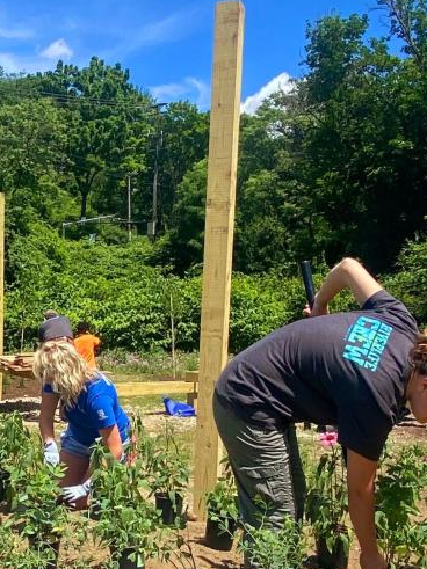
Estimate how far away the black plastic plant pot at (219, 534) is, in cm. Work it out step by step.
Edges: (204, 534), (233, 539)
Actual size: about 16.6 cm
Apparent size = sqrt((233 - 204)^2 + (539 - 534)^2) = 29 px
Focal length: about 640 px
Depth = focal length * actual size / apparent size = 640 * 16.6 / 29 = 366.3 cm
